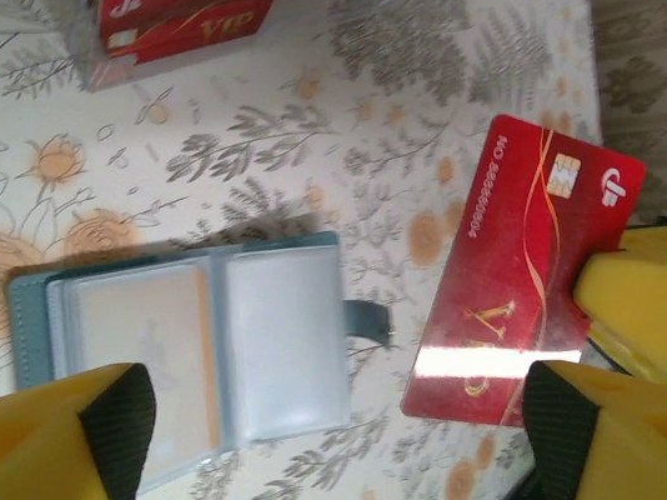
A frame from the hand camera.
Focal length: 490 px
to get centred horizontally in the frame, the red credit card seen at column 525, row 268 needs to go left.
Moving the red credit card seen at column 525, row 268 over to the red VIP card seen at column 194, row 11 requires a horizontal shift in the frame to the left.
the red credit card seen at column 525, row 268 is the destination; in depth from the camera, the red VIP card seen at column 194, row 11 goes closer
